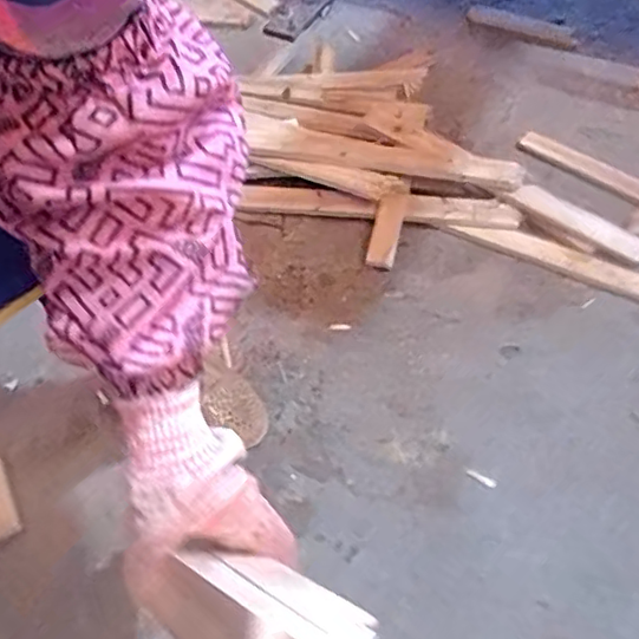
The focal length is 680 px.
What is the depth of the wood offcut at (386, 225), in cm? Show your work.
Opposite edges: (396, 189), (376, 270)
True size: about 13.0 cm
Size in pixels = sqrt((396 - 376)^2 + (270 - 189)^2) = 83 px
Distance from the camera = focal length * true size / size in pixels = 680 * 13.0 / 83 = 106.5 cm
